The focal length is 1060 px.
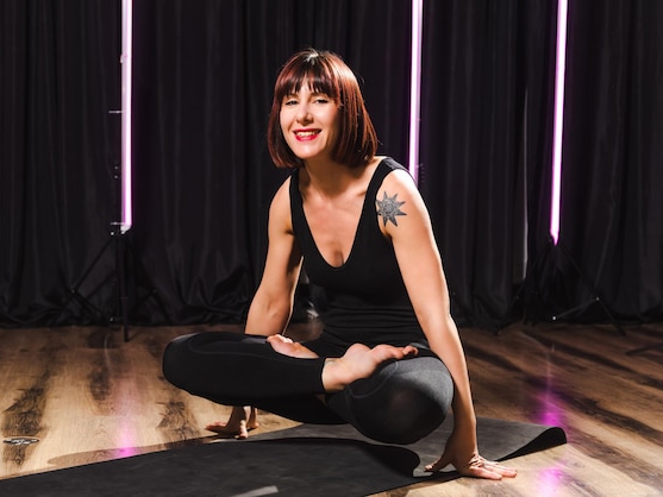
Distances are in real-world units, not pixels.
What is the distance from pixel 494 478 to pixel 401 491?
0.23 metres

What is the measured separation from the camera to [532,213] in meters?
5.20

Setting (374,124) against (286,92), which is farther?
(374,124)

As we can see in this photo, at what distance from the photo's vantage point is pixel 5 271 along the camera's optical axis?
15.4ft

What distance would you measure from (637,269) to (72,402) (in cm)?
313

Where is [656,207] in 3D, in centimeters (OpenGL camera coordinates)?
(160, 20, -524)

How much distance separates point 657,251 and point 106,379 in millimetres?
2959

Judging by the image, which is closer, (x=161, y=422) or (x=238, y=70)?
(x=161, y=422)

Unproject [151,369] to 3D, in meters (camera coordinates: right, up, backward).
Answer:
(-0.64, -0.43, -3.76)

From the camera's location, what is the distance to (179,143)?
483 centimetres

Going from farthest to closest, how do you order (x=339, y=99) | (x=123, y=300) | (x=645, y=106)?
(x=645, y=106)
(x=123, y=300)
(x=339, y=99)

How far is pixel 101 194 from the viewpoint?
4.77 meters

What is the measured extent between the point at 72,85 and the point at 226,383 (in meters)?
2.69

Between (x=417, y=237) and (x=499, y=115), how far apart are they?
112 inches

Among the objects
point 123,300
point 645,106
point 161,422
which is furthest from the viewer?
point 645,106

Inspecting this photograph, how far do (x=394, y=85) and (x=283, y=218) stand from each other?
2.49 metres

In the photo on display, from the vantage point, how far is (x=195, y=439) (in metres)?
2.72

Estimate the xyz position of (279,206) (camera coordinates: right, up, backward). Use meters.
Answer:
(-0.13, 0.11, -2.63)

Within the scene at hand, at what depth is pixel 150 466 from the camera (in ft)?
7.79

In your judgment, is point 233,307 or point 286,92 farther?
point 233,307

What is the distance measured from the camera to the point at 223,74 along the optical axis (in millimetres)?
4849

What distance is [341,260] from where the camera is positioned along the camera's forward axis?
2.50 m

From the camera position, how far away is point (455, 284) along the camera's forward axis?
505cm
